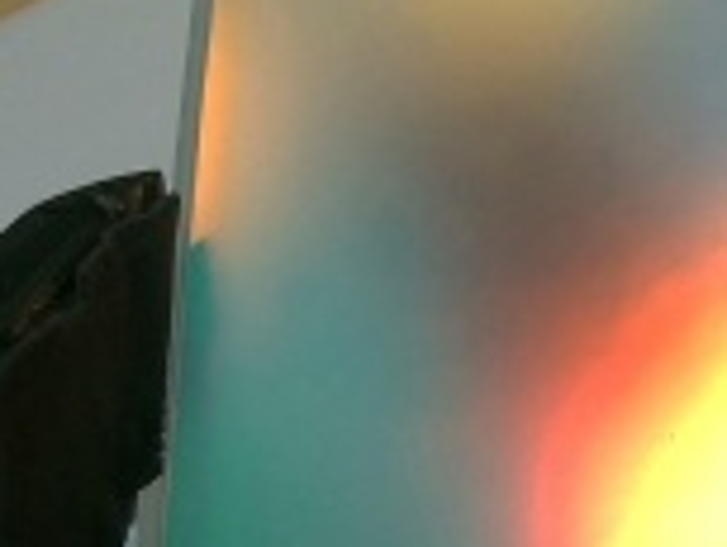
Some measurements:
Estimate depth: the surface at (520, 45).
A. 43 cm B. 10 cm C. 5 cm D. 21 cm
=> B
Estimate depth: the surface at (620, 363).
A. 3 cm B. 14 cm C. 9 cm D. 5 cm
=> C
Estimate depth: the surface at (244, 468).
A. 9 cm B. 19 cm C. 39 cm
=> A
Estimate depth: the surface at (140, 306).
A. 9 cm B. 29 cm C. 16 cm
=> A
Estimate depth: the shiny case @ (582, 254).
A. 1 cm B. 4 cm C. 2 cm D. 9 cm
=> D
